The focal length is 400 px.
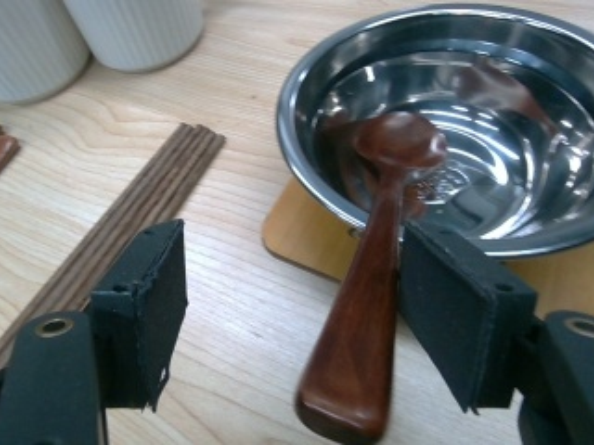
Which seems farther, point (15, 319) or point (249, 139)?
point (249, 139)

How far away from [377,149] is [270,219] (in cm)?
5.9

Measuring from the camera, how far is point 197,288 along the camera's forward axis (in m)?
0.181

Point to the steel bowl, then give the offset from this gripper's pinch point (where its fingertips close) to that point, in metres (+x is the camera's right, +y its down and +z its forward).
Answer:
(572, 223), offset (0.086, -0.006, 0.018)

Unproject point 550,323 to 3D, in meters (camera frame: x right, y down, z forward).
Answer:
(0.041, 0.016, 0.069)

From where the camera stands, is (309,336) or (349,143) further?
(349,143)

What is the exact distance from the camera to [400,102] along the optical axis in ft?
0.678

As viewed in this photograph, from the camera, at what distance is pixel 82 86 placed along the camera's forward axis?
0.900ft

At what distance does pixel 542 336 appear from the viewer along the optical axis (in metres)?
0.068

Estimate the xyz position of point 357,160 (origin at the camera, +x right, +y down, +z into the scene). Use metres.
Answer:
(0.027, -0.029, 0.189)

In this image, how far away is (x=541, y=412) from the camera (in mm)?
68

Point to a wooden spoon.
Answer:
(374,279)

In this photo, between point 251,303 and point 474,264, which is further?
point 251,303

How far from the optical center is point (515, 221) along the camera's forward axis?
0.175 meters

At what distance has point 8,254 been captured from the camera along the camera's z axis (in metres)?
0.199

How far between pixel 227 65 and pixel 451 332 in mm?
241

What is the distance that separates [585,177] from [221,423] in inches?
6.50

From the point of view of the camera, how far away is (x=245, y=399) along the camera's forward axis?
0.503ft

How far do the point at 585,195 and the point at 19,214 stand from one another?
0.267 metres
